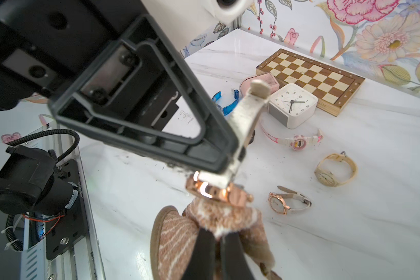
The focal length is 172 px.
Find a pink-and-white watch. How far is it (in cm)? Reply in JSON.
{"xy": [299, 141], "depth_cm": 35.6}
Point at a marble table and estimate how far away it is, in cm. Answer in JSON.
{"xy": [388, 225], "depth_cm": 26.5}
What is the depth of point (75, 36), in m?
0.07
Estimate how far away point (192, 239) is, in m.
0.09
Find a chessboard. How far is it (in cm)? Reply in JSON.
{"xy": [311, 78], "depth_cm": 45.3}
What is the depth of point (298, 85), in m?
0.43
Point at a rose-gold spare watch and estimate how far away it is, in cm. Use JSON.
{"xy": [287, 201], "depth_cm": 30.8}
